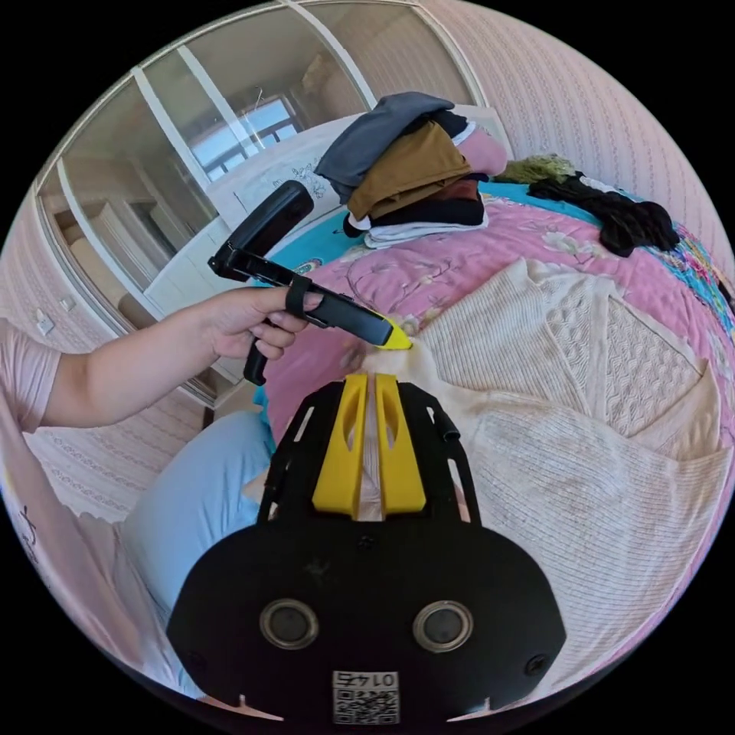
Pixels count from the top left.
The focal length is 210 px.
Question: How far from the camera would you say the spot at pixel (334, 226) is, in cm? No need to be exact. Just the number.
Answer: 75

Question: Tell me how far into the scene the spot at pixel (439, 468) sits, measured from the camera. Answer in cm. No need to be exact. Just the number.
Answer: 7

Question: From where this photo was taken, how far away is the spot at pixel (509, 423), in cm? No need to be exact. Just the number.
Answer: 14

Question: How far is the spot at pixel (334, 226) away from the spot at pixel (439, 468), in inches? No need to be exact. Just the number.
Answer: 37

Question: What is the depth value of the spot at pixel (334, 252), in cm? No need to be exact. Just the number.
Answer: 59

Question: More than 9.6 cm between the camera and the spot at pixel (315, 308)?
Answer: yep

